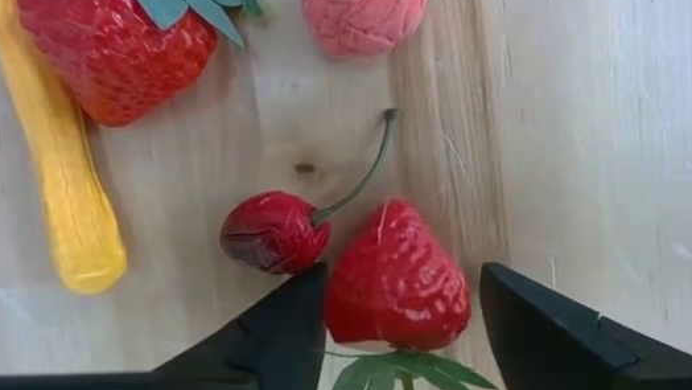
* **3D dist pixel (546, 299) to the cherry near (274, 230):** 5.7 centimeters
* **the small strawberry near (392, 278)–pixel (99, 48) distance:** 6.8 centimeters
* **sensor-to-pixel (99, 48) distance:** 7.5 centimeters
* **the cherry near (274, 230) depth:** 9.3 centimeters
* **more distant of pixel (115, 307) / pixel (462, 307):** pixel (115, 307)
